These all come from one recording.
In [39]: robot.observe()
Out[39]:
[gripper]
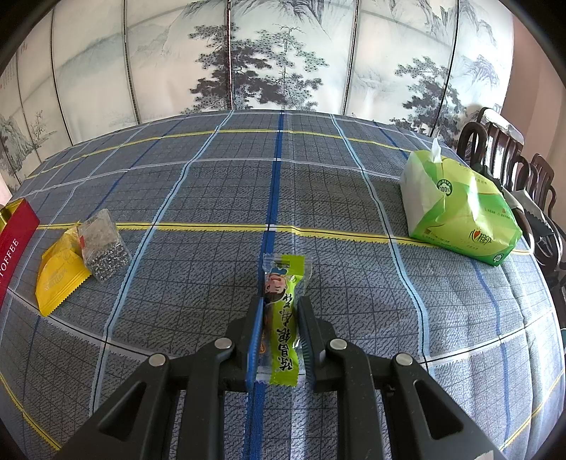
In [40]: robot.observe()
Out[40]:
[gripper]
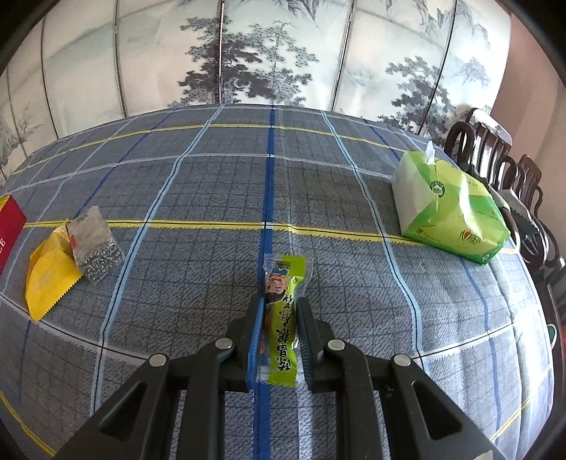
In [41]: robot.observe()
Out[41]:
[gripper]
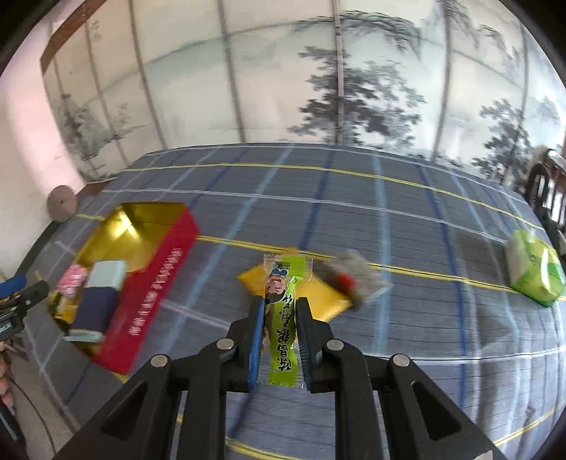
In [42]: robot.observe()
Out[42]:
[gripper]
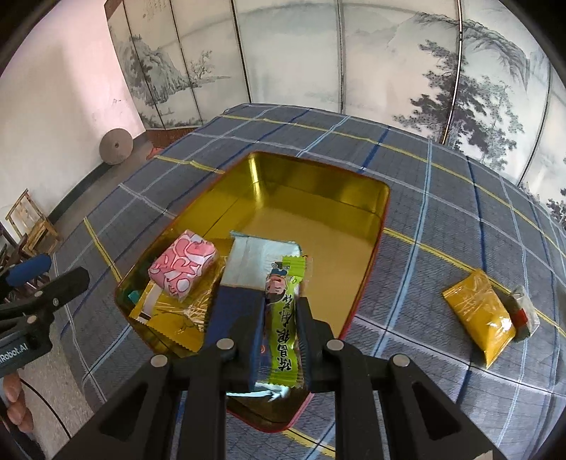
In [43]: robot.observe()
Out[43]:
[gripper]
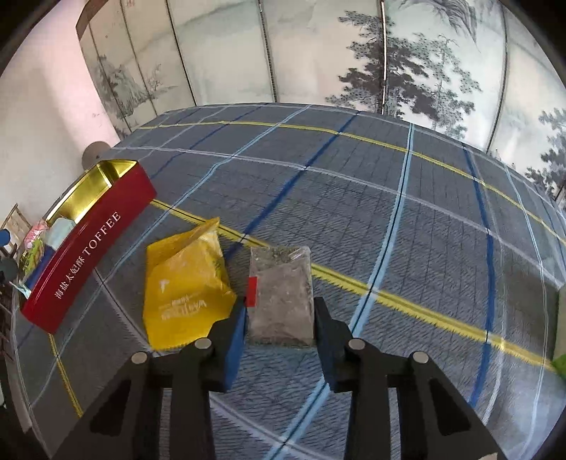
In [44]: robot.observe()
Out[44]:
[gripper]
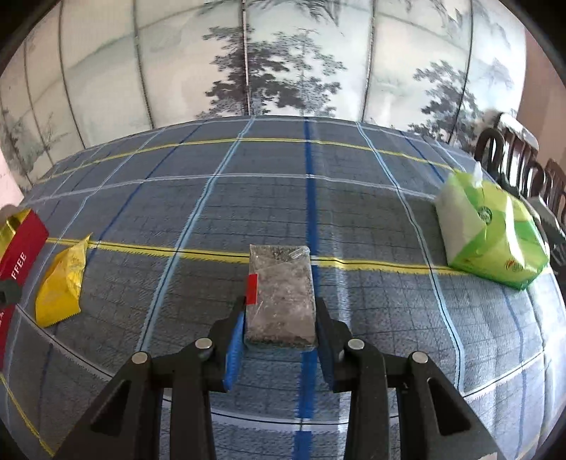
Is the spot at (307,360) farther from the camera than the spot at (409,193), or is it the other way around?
The spot at (409,193)
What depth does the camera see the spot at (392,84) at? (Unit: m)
0.632 m
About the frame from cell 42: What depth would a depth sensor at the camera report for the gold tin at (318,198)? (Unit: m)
0.258 m
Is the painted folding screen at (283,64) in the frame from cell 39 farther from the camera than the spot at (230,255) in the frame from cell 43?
Yes
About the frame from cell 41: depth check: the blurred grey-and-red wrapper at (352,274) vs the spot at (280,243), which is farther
The spot at (280,243)
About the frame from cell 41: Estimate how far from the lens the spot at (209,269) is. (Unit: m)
0.255 m
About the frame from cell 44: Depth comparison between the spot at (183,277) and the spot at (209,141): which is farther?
The spot at (209,141)
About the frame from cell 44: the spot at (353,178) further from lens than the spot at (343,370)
Yes
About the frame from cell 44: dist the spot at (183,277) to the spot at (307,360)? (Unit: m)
0.099 m
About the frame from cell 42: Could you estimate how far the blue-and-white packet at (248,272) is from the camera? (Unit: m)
0.147 m
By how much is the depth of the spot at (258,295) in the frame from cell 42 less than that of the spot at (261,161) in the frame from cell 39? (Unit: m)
0.103 m
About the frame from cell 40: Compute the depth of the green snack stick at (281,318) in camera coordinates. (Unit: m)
0.106 m
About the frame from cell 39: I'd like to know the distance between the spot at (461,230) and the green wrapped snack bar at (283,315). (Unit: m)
0.162 m
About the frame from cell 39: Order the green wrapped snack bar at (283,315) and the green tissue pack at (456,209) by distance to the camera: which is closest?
The green wrapped snack bar
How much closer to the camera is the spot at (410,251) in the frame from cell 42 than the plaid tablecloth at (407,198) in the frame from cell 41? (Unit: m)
0.117 m
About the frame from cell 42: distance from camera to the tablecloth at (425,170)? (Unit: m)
0.291 m
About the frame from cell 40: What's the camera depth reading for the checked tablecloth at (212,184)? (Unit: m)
0.197 m
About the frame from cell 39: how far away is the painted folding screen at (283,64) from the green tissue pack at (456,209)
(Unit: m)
0.842 m
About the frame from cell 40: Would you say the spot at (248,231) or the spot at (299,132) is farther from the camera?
The spot at (299,132)
